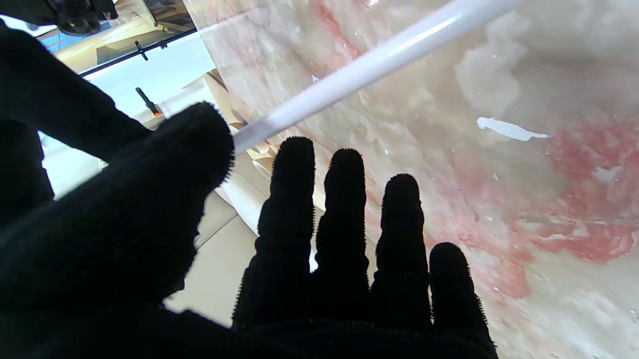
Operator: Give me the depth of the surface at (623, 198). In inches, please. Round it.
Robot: roughly 6 in
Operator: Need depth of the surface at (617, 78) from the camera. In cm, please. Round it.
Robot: roughly 12 cm
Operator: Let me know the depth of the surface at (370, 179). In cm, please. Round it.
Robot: roughly 38 cm
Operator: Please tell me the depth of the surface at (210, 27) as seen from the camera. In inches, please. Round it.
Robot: roughly 23 in
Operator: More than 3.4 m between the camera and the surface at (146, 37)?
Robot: nope
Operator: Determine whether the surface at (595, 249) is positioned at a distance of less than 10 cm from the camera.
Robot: nope
